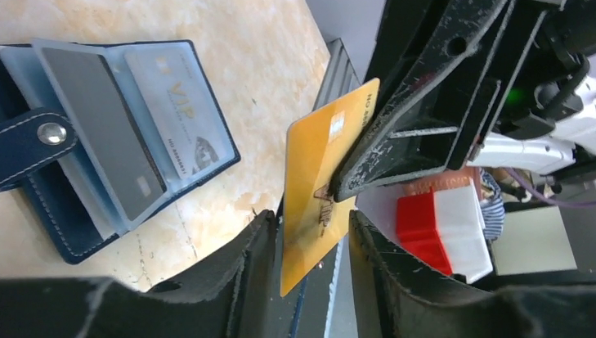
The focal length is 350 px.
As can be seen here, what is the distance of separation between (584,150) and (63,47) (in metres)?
0.523

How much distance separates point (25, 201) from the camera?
6.41 inches

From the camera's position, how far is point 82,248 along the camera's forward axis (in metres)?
0.172

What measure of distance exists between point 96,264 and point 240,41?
9.89 inches

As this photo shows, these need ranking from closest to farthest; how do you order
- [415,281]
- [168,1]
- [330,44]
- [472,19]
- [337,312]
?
[415,281] < [472,19] < [168,1] < [337,312] < [330,44]

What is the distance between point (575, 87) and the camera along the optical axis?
0.827 ft

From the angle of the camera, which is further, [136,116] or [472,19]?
[136,116]

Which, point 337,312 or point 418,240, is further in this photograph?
point 418,240

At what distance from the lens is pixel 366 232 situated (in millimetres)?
110

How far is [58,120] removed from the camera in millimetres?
154

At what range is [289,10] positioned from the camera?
486mm

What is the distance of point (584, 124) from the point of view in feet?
1.101

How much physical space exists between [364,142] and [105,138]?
12.5 cm

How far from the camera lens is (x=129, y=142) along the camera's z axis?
0.197 meters

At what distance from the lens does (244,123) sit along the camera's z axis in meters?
0.331

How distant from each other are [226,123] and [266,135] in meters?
0.073

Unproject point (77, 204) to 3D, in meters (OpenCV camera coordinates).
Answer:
(-0.105, 0.017, 0.170)

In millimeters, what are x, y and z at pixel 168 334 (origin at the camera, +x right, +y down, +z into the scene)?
(-17, 22, 47)

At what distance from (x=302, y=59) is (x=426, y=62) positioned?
0.359m

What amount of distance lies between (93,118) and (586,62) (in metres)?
0.304

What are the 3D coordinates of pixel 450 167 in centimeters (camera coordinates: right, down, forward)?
(8.2, -0.1, 18.7)

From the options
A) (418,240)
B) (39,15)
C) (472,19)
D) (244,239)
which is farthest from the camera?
(418,240)

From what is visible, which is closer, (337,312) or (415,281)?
(415,281)
